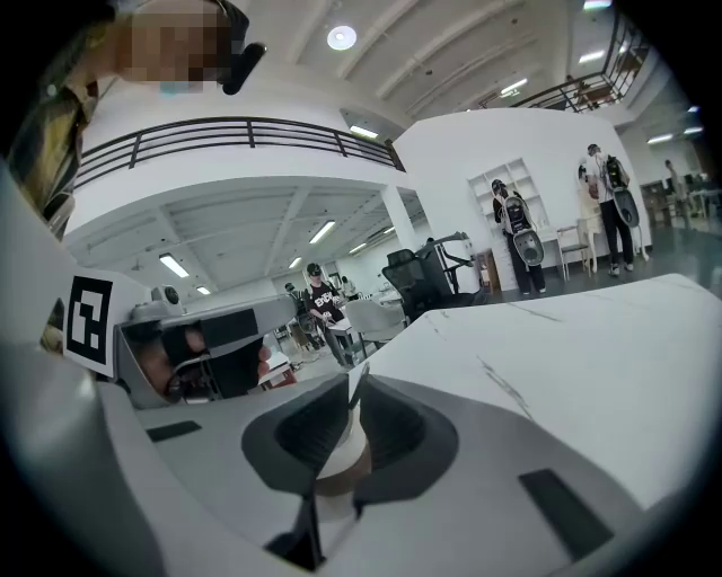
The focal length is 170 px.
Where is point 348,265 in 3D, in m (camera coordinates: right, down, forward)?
(-0.392, -0.896, 6.081)

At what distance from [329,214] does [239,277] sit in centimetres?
345.1

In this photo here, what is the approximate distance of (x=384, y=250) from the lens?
560.5 centimetres

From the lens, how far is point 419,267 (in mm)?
1943

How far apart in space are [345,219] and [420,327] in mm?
4100

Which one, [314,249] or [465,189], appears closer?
[465,189]

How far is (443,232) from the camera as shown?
2992mm

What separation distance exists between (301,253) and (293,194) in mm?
2603

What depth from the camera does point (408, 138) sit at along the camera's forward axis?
9.056 feet

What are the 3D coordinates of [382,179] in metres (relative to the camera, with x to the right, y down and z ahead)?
(0.408, -1.875, 2.575)

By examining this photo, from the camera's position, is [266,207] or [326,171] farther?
[266,207]

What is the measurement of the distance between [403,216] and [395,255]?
1.265 meters

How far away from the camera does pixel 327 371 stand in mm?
2439

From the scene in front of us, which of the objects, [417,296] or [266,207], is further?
[266,207]

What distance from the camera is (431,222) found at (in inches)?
123.08

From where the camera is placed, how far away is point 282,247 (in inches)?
160.43

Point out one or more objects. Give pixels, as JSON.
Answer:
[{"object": "cup", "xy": [339, 468]}]

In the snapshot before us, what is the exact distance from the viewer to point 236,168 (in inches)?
52.09
